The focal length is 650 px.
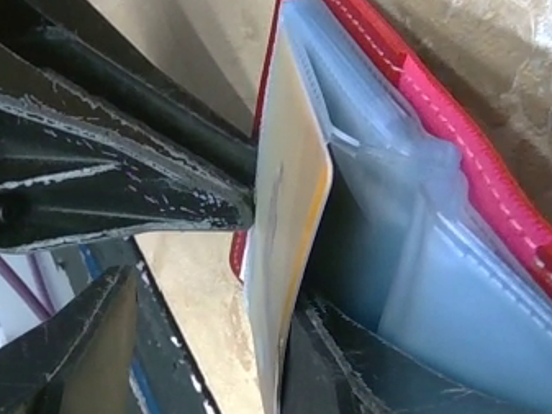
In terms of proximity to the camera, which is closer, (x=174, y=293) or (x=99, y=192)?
(x=99, y=192)

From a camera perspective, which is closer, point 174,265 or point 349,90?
point 349,90

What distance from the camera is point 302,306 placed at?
0.115m

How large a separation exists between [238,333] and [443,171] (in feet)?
0.424

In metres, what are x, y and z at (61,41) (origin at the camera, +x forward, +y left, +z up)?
(0.159, 0.055, 0.042)

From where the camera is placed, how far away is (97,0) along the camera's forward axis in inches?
10.62

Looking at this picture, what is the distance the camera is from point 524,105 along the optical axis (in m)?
0.110

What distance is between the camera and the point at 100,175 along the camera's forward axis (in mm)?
159

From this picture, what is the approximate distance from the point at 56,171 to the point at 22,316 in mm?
512

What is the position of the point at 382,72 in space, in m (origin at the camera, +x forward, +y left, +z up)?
(0.124, -0.020, 0.025)

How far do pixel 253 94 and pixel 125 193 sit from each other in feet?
0.152

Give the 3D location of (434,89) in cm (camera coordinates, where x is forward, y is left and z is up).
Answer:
(11.4, -2.7, 2.0)

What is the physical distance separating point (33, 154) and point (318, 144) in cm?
8.3

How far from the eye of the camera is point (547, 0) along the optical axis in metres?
0.103

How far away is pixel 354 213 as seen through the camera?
12.6 centimetres

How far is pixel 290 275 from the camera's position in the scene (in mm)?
123

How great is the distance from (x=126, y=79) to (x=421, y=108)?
8.1 centimetres

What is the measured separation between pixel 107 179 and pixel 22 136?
2.4cm

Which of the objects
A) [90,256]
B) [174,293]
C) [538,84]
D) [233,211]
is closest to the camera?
[538,84]

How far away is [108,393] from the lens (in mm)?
109

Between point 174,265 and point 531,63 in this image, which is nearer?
point 531,63

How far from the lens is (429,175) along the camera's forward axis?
0.109 metres

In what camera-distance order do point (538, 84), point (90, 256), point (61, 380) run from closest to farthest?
1. point (61, 380)
2. point (538, 84)
3. point (90, 256)
